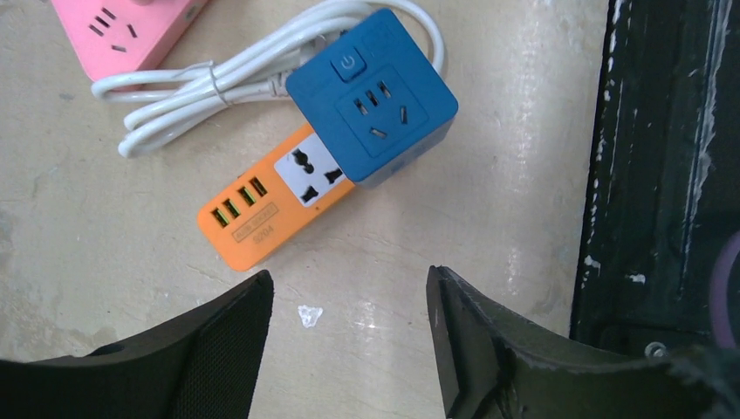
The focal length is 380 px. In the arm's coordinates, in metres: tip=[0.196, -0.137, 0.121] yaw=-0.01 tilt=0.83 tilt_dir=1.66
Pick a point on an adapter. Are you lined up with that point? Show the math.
Adapter: pixel (376, 102)
Going straight down, the gripper lands at: (380, 245)
Gap right in the picture ≈ 0.005 m
Gap up in the picture ≈ 0.073 m
Picture right, in the arm's axes = (cos(yaw), sin(yaw)) = (cos(-0.01), sin(-0.01)) = (1.000, -0.010)
Picture up, in the arm's axes = (-sin(yaw), cos(yaw)) = (0.010, 1.000)
Move = gap right * picture right + gap up * picture up = 0.005 * (1.000, -0.010) + 0.073 * (0.010, 1.000) = (0.006, 0.073) m
New position = tip + move = (0.196, -0.137) + (0.006, 0.073) = (0.202, -0.064) m
Distance to move = sqrt(0.006^2 + 0.073^2) = 0.073 m
Lined up (within 0.02 m)? 0.073 >= 0.02, so no
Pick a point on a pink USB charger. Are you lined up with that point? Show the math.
Pink USB charger: pixel (124, 32)
Going straight down, the gripper lands at: (380, 245)
Gap right in the picture ≈ -0.155 m
Gap up in the picture ≈ 0.132 m
Picture right, in the arm's axes = (cos(yaw), sin(yaw)) = (cos(-0.01), sin(-0.01)) = (1.000, -0.010)
Picture up, in the arm's axes = (-sin(yaw), cos(yaw)) = (0.010, 1.000)
Move = gap right * picture right + gap up * picture up = -0.155 * (1.000, -0.010) + 0.132 * (0.010, 1.000) = (-0.154, 0.134) m
New position = tip + move = (0.196, -0.137) + (-0.154, 0.134) = (0.042, -0.003) m
Distance to move = sqrt((-0.154)^2 + 0.134^2) = 0.204 m
Lined up (within 0.02 m)? 0.204 >= 0.02, so no
